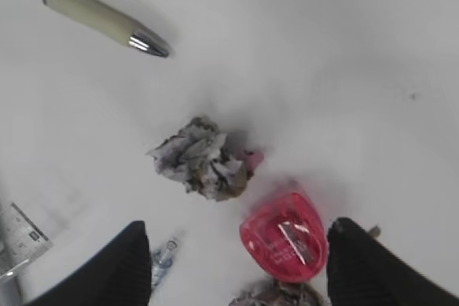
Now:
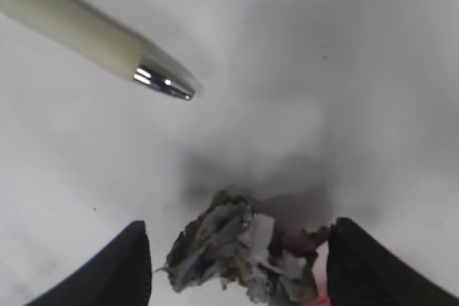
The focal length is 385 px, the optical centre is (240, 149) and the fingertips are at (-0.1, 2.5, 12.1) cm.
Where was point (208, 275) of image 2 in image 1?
[179, 170]
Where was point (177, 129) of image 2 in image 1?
[159, 77]
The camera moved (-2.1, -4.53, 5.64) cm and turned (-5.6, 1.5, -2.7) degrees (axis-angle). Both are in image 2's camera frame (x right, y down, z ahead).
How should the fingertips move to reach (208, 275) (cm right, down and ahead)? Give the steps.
Same point in image 1: (179, 170)
Lens distortion: small
Corrected for the turn = (179, 170) rotated by (5.6, -1.5, 2.7) degrees = (169, 129)
Shift in y = 129 − 275 = -146 px
Pixels from centre = 129 − 149 = -20 px
Depth = (focal length × move down − pixels from centre × move ahead) / shift = (385 × (-4.53) − (-20) × 5.64) / (-146) = (-1744.05 − (-112.8)) / (-146) = -1631.25 / (-146) = 11.2 cm
Right of the camera = (x − centre x) × depth / focal length = (208 − 240) × 11.2 / 385 = -0.9 cm
Down from the camera = (y − centre y) × depth / focal length = (275 − 149) × 11.2 / 385 = 3.7 cm
Offset = (right, down, depth) − fingertips = (-0.9, 3.7, 11.2) − (-0.1, 2.5, 12.1) = (-0.8, 1.2, -0.9) cm
Between the fingers? yes
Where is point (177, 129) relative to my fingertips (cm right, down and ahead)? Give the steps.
Same point in image 1: (159, 77)
Lens distortion: small
Corrected for the turn = (159, 77) rotated by (5.6, -1.5, 2.7) degrees = (151, 33)
Shift in y = 33 − 129 = -96 px
Pixels from centre = 33 − 149 = -116 px
Depth = (focal length × move down − pixels from centre × move ahead) / shift = (385 × (-4.53) − (-116) × 5.64) / (-96) = (-1744.05 − (-654.24)) / (-96) = -1089.81 / (-96) = 11.4 cm
Right of the camera = (x − centre x) × depth / focal length = (177 − 240) × 11.4 / 385 = -1.9 cm
Down from the camera = (y − centre y) × depth / focal length = (129 − 149) × 11.4 / 385 = -0.6 cm
Offset = (right, down, depth) − fingertips = (-1.9, -0.6, 11.4) − (-0.1, 2.5, 12.1) = (-1.8, -3.1, -0.7) cm
Between the fingers? no
